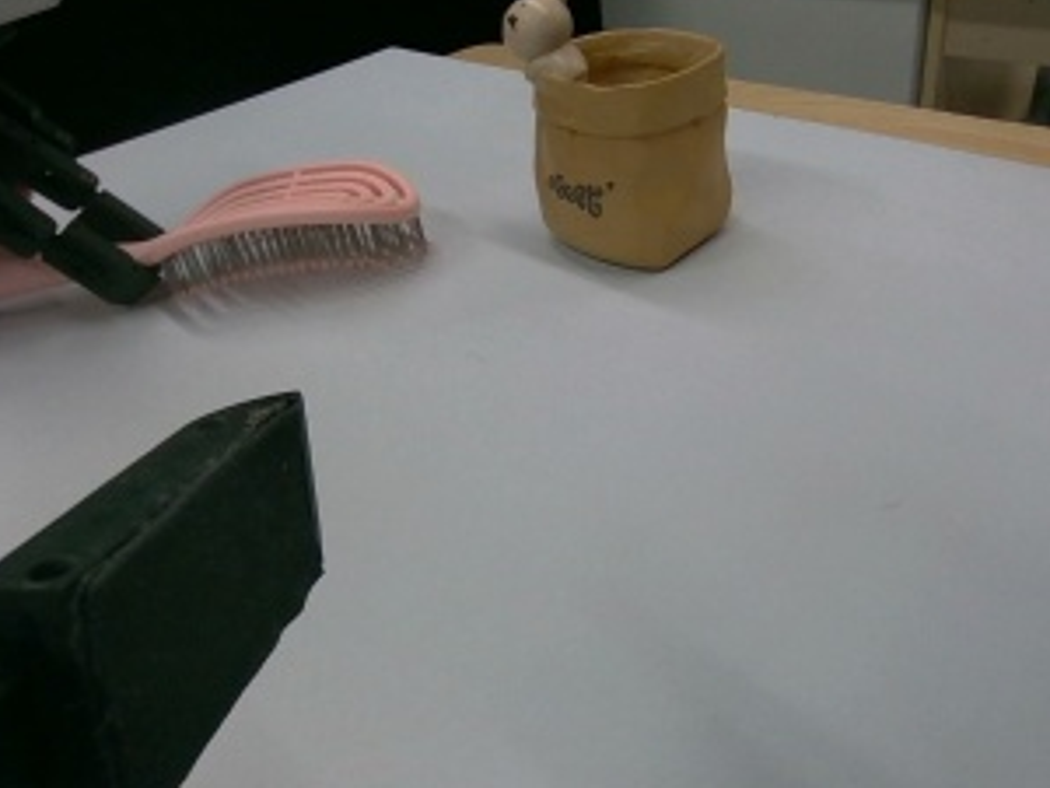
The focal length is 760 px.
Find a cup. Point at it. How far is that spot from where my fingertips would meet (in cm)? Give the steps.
Where the fingertips would meet: at (677, 411), depth ≈ 11.2 cm
Cup: at (638, 145), depth ≈ 28.1 cm
Ahead = object depth - fingertip depth = 28.1 - 11.2 = 16.9 cm
Right of the fingertips ≈ -0.1 cm
Down from the fingertips ≈ -8.8 cm
Straight-line distance = sqrt(ahead^2 + right^2 + down^2) = sqrt(16.9^2 + (-0.1)^2 + (-8.8)^2) = 19.1 cm
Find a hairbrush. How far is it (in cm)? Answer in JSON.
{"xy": [299, 211], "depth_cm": 32.0}
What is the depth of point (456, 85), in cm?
55.6
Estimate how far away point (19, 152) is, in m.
0.325
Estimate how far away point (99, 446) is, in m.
0.266
